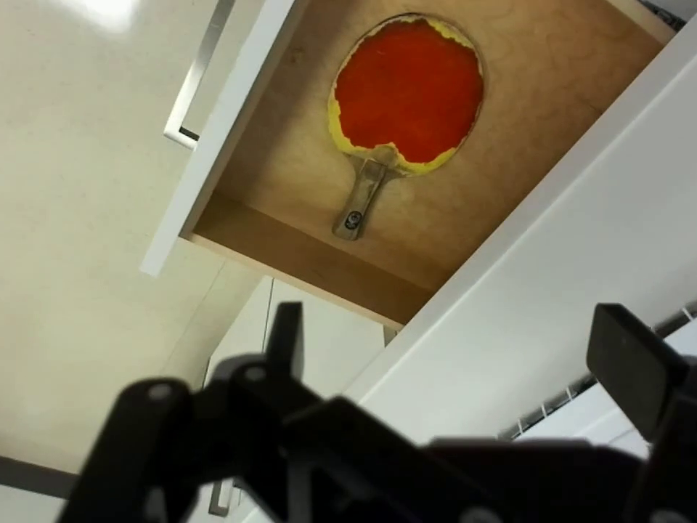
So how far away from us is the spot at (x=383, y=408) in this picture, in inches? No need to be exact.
The depth is 24 inches.
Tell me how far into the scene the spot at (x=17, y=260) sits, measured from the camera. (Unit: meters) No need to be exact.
I'd estimate 1.49 meters.
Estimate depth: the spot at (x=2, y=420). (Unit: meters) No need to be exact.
The camera is 1.97 meters from the spot at (x=2, y=420).
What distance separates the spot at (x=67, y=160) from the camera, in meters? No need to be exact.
It's about 1.30 meters away.
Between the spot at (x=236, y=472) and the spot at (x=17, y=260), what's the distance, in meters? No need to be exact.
roughly 1.64 meters
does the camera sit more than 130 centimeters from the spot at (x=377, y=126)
no
